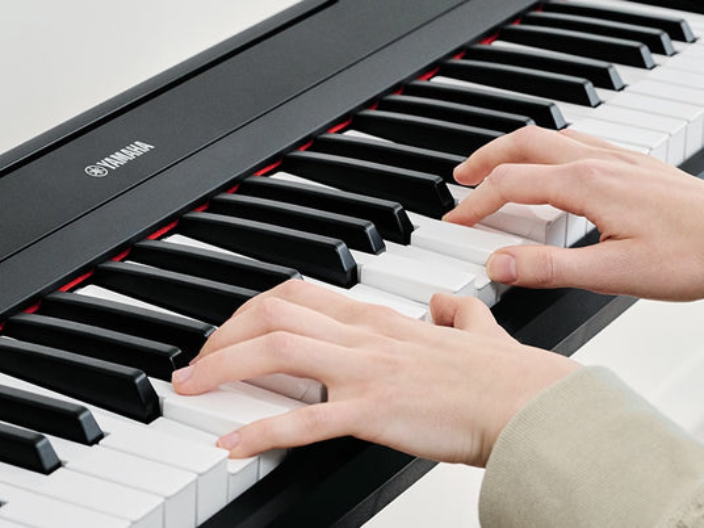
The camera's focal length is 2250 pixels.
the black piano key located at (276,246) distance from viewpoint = 1.031m
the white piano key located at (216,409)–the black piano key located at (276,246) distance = 0.140m
